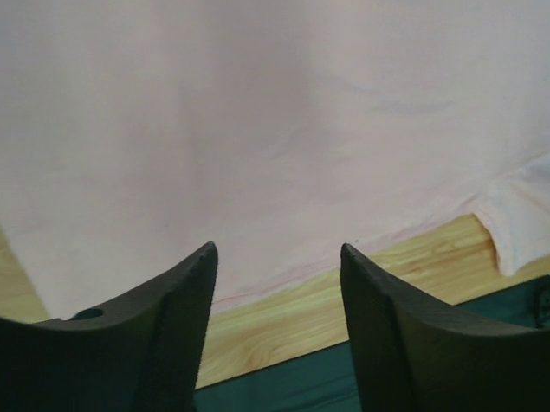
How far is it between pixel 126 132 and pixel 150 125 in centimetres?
1.8

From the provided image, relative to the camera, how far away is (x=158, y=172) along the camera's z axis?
270mm

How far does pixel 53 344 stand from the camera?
0.147ft

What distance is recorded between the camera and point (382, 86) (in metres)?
0.30

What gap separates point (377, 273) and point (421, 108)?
0.26 metres

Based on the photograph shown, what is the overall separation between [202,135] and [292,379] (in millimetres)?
257

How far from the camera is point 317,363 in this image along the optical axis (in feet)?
1.14

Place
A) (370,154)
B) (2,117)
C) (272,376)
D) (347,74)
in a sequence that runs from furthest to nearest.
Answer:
(272,376)
(370,154)
(347,74)
(2,117)

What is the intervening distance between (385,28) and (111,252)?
0.30 metres

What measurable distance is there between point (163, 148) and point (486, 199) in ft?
1.08

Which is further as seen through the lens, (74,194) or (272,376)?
(272,376)

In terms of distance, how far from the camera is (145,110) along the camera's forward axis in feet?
0.85

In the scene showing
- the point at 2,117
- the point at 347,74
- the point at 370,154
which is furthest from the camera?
the point at 370,154

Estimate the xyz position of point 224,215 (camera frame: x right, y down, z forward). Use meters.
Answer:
(-0.043, 0.008, 0.291)

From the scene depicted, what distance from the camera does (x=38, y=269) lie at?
0.869 feet

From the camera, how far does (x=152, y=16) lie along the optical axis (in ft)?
0.81

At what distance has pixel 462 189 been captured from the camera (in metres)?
0.35

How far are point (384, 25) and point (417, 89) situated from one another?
0.07m

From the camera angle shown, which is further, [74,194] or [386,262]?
[386,262]

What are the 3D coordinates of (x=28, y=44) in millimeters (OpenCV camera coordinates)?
(-169, -110, 232)

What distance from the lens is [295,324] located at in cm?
33.3

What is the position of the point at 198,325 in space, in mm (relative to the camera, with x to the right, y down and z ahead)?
(-26, 42, 117)

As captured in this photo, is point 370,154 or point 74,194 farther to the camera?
point 370,154
